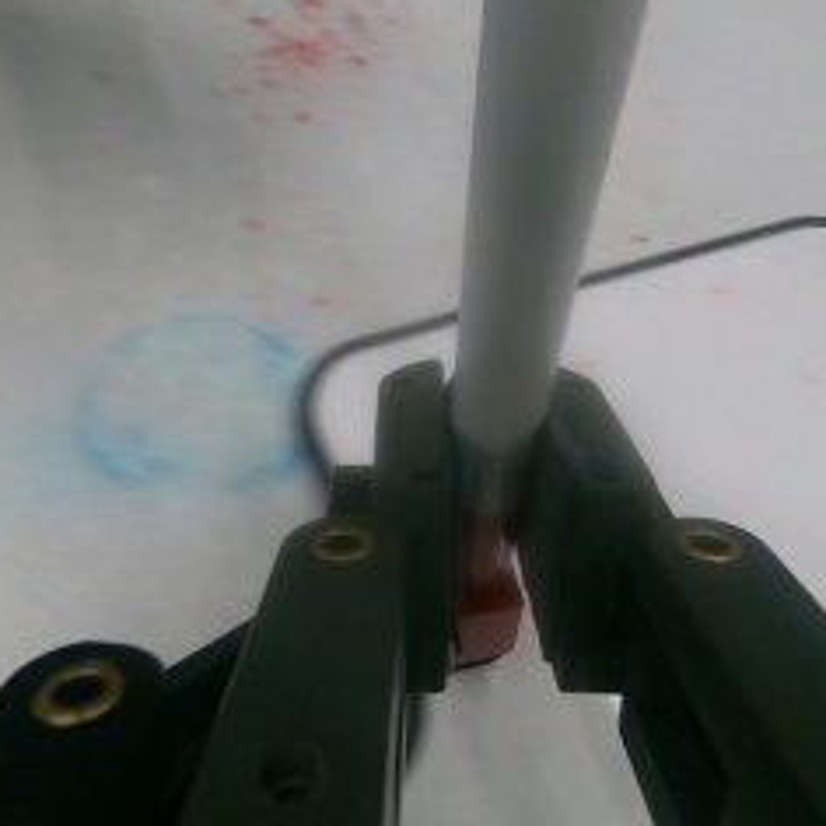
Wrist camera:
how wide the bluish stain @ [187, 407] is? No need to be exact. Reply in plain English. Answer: Roughly 4 centimeters.
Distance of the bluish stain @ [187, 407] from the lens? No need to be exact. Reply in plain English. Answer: Close to 15 centimeters.
